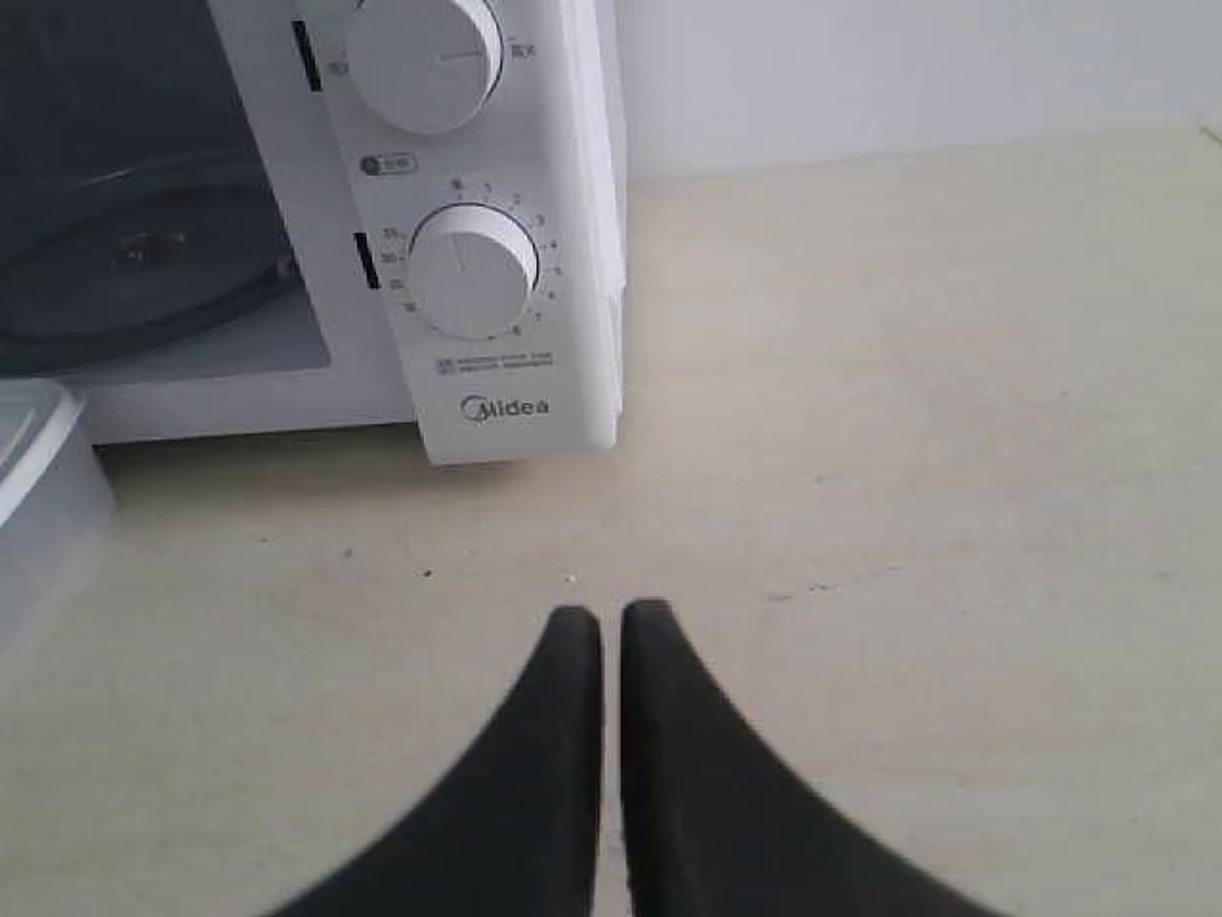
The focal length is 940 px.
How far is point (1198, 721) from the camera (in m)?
0.29
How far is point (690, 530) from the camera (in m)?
0.38
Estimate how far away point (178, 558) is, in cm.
40.3
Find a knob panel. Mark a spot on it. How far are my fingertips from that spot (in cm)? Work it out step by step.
Where the fingertips would meet: at (603, 669), depth ≈ 12.0 cm
Knob panel: at (472, 268), depth ≈ 32.9 cm
Ahead = object depth − fingertip depth = 32.9 − 12.0 = 20.9 cm
Right of the fingertips ≈ -4.7 cm
Down from the fingertips ≈ -8.5 cm
Total distance = √(ahead² + right² + down²) = √(20.9² + (-4.7)² + (-8.5)²) = 23.0 cm
